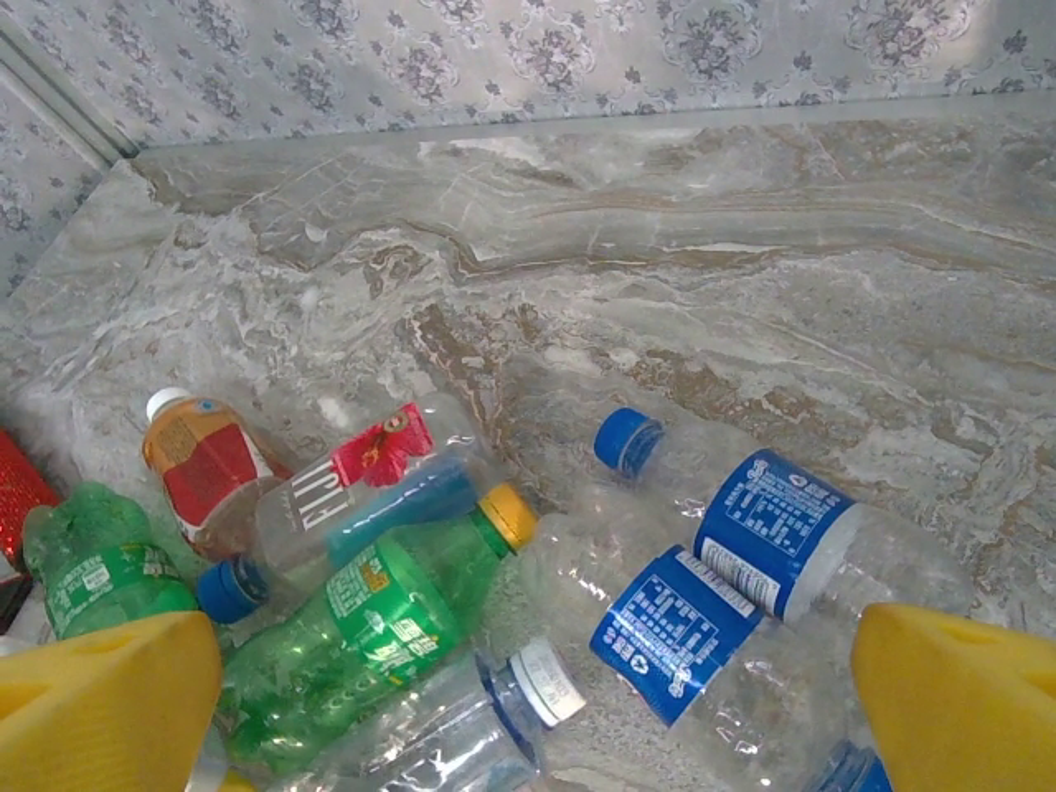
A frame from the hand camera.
Question: Set the gripper width for the loose blue cap seen at (627, 439): how wide is it?
Options: 11 cm | 3 cm | 6 cm | 1 cm
Answer: 3 cm

Question: Now find how far the loose blue cap seen at (627, 439) is from the yellow cap seen at (510, 517).
Options: 17 cm | 6 cm | 10 cm | 4 cm
Answer: 6 cm

Question: I want to know how far the yellow cap seen at (510, 517) is from the camera.
Options: 7 cm | 14 cm | 29 cm
Answer: 29 cm

Question: Tell me the distance from the viewpoint to the loose blue cap seen at (627, 439).
Options: 62 cm | 30 cm
Answer: 30 cm

